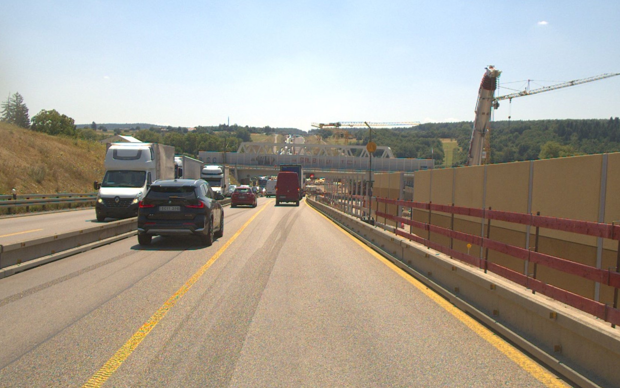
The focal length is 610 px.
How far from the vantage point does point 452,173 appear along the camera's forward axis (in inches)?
1265

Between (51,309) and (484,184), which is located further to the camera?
(484,184)

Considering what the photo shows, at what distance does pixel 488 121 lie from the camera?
148 ft

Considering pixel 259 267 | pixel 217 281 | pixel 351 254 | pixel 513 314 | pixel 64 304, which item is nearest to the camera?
pixel 513 314

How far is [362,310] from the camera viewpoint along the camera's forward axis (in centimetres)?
757

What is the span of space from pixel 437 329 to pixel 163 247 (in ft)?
31.1

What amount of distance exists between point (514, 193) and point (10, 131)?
147 feet

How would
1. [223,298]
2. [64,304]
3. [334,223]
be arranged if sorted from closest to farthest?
[64,304] < [223,298] < [334,223]

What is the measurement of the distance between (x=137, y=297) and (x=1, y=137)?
46.1 meters

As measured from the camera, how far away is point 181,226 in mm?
13939

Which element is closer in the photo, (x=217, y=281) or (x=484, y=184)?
(x=217, y=281)

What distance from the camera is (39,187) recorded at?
42.9 m

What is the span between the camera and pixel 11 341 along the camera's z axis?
19.2 ft

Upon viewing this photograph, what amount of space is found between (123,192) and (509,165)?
51.7ft

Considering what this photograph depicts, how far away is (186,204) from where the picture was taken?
46.1 feet

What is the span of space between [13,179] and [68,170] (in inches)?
609

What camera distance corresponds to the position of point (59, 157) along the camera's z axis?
56.7 metres

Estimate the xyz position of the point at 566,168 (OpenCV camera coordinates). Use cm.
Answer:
(805, -77, 1912)

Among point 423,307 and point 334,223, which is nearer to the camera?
point 423,307

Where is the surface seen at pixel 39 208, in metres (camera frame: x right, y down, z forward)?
(-14.33, 0.71, 31.90)

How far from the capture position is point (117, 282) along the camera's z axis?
9440mm

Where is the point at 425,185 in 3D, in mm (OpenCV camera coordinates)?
(7278, -529, 38339)

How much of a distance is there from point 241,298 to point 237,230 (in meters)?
12.6
